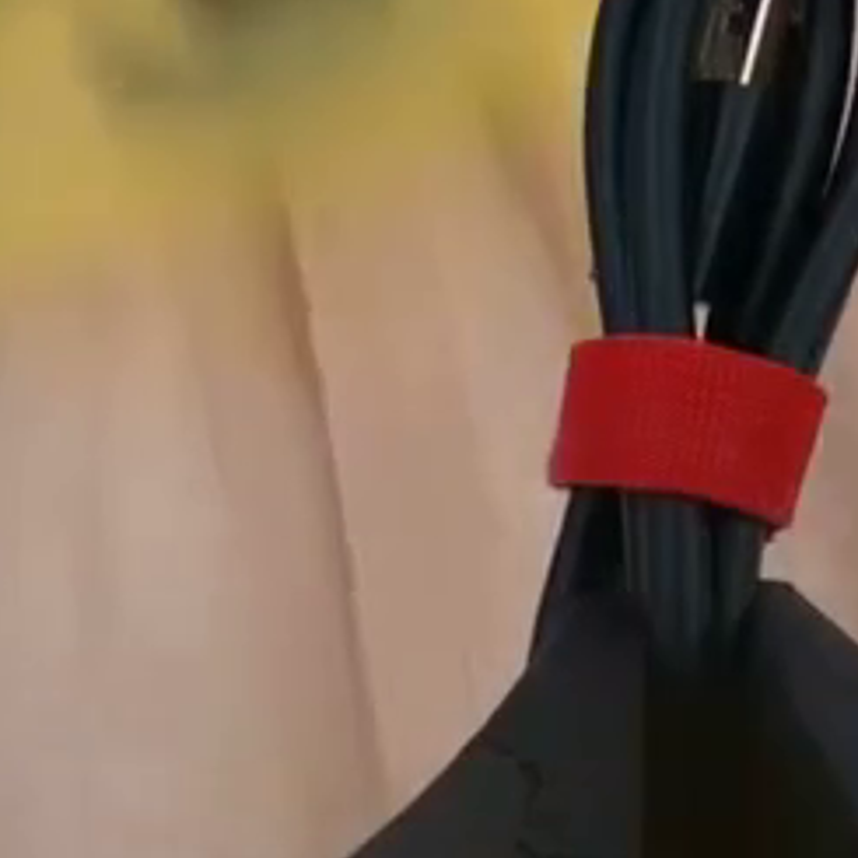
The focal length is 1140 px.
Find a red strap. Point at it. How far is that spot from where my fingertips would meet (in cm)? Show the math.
Where the fingertips would meet: pixel (673, 638), depth ~ 10.9 cm
Red strap: pixel (684, 429), depth ~ 9.6 cm
Forward = object depth - fingertip depth = 9.6 - 10.9 = -1.3 cm
Right of the fingertips ~ 0.0 cm
Down from the fingertips ~ -2.0 cm
Total distance = sqrt(forward**2 + right**2 + down**2) = sqrt((-1.3)**2 + 0.0**2 + (-2.0)**2) = 2.4 cm
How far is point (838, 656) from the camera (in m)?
0.088
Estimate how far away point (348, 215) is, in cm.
35.2
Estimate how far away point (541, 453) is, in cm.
29.8
